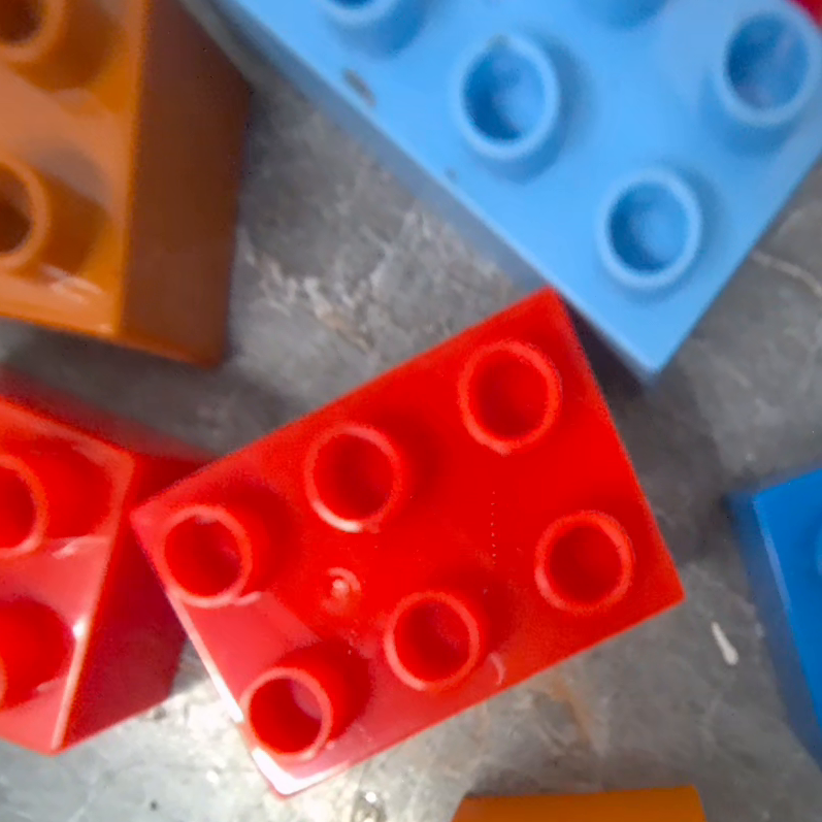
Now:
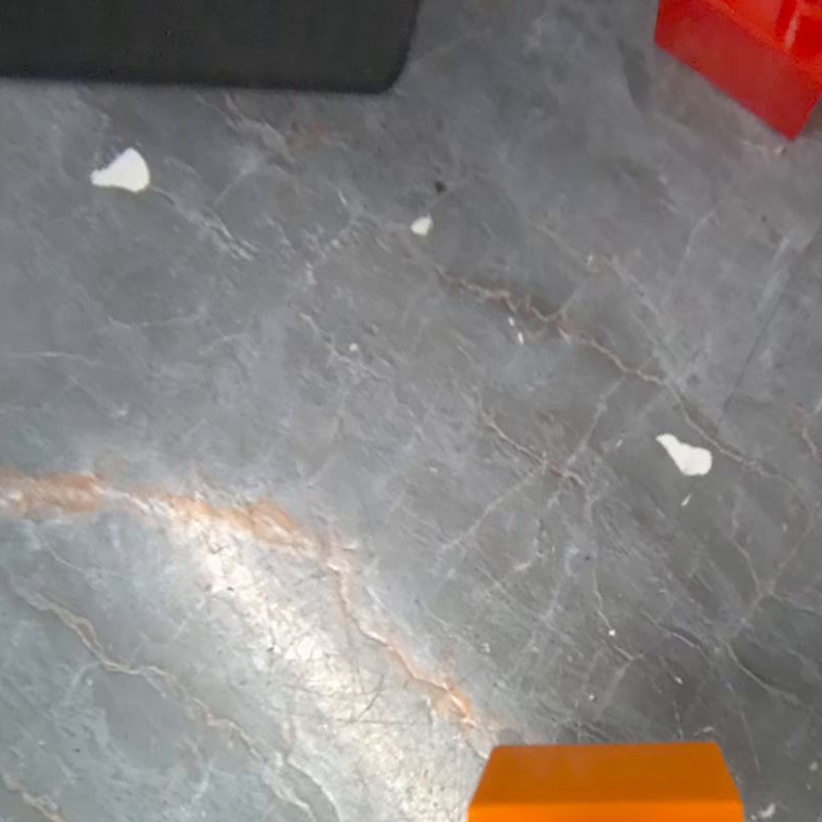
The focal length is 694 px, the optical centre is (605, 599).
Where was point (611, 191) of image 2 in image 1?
out of view
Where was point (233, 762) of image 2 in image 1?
out of view
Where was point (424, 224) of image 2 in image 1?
out of view
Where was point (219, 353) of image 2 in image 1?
out of view
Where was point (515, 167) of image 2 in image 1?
out of view
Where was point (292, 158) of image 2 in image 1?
out of view
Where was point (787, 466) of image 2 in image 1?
out of view
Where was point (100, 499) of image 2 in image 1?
out of view
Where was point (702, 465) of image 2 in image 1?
out of view
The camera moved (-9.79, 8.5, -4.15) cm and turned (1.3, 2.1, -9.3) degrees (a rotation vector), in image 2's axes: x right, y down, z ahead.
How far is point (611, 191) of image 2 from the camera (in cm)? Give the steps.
Match in image 1: out of view, so can't triangulate
Depth ≈ 13.1 cm
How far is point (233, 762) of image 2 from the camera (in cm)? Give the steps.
Match in image 1: out of view, so can't triangulate
Depth ≈ 14.3 cm
